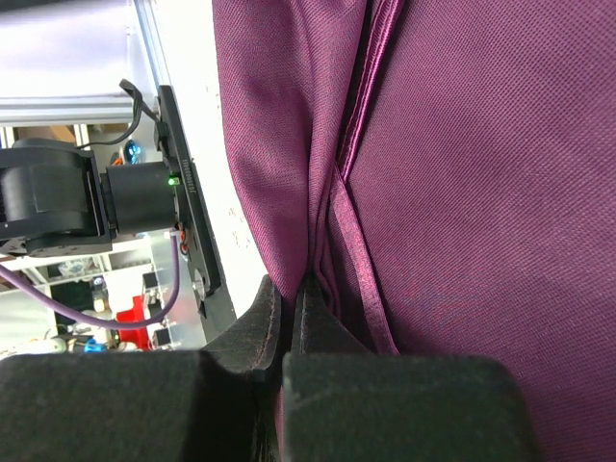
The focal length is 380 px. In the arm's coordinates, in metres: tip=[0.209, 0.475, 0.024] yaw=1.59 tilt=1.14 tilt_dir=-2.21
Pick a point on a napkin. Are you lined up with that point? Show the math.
Napkin: at (462, 192)
Spot straight below the gripper: (316, 277)
Error right in the image ≈ 0.066 m
Error up in the image ≈ 0.045 m
Image right, in the arm's axes = (cos(yaw), sin(yaw)) = (cos(1.59), sin(1.59)) = (-0.019, 1.000)
Image up, in the arm's axes = (-sin(yaw), cos(yaw)) = (-1.000, -0.019)
Move = error right * image right + error up * image up = 0.066 * (-0.019, 1.000) + 0.045 * (-1.000, -0.019) = (-0.046, 0.065) m
Target = tip + move = (0.209, 0.475) + (-0.046, 0.065) = (0.163, 0.540) m
Distance to move = sqrt((-0.046)^2 + 0.065^2) = 0.080 m
Lined up (within 0.02 m)? 0.080 >= 0.02, so no
